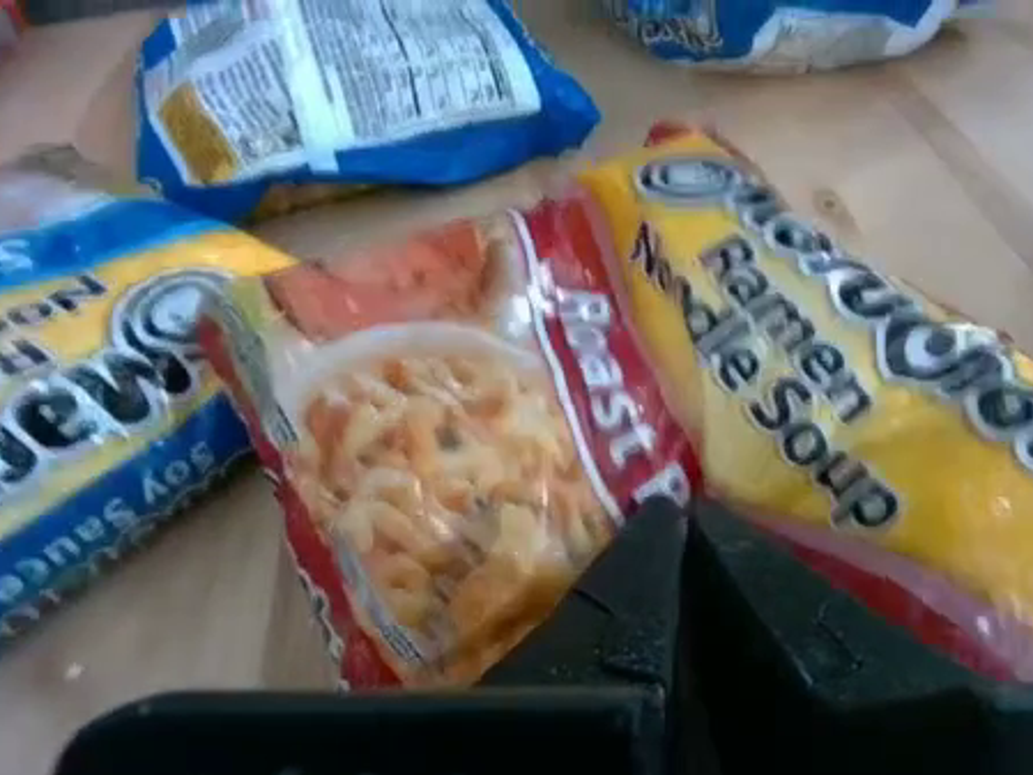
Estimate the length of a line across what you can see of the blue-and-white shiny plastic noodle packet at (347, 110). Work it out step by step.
Actual span ≈ 12.2 cm
Edge pixels: (139, 110), (597, 110)
Span in the image = 597 − 139 = 458 px
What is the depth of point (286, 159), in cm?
17.7
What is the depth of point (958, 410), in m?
0.091
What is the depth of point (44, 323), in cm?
12.4
